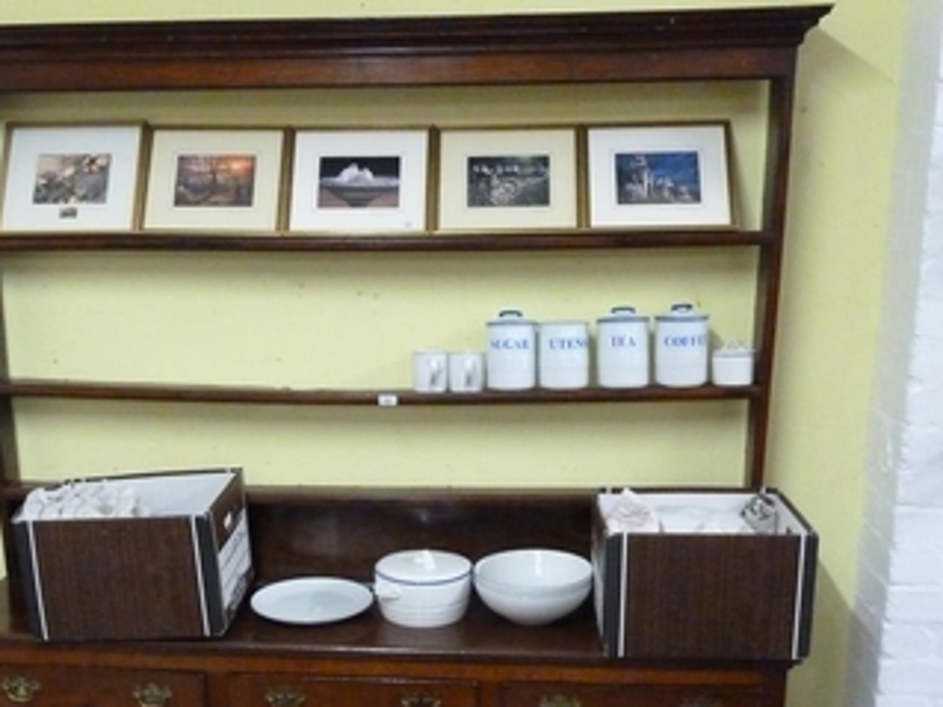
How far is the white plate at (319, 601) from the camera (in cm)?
220.9
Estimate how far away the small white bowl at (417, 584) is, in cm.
205.5
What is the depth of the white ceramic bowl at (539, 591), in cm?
207.2
